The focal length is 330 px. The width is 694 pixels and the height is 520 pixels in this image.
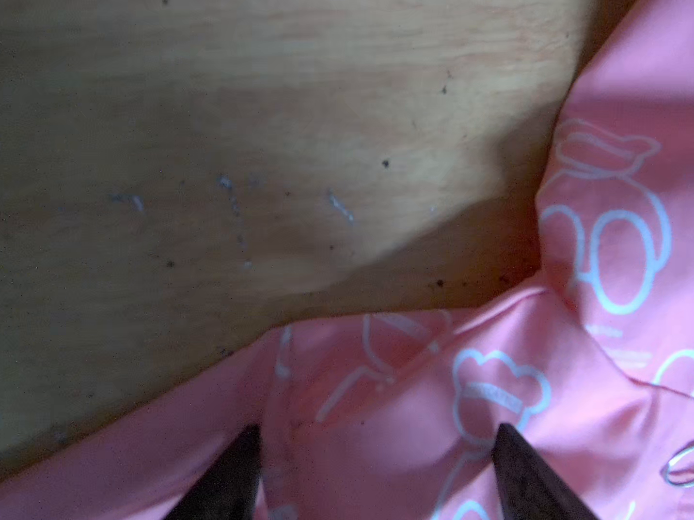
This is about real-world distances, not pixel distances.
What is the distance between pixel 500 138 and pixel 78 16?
0.390 feet

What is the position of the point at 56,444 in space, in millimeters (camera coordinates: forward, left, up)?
(85, 72, -43)

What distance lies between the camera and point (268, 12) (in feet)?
0.280

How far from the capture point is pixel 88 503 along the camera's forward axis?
0.086m

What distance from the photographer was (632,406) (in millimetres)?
95

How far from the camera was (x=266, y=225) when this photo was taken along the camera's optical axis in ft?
0.301

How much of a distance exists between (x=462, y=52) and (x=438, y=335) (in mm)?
84

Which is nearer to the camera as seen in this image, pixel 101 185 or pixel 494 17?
pixel 101 185

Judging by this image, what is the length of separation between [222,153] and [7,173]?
0.045 metres

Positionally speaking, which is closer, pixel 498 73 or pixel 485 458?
pixel 485 458

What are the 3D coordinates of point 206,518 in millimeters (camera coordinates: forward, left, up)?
(76, 31, -54)

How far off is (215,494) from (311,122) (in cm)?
9.1

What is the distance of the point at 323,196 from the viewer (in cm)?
9.5

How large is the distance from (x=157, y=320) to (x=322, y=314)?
0.043m

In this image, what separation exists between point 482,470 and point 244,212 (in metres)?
0.090

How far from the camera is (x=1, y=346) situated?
0.262ft

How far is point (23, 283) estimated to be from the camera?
0.079 m

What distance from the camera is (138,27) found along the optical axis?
79 millimetres

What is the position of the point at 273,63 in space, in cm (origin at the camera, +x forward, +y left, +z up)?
(8.7, 2.0, 4.9)

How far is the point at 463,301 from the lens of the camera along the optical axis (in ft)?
0.367
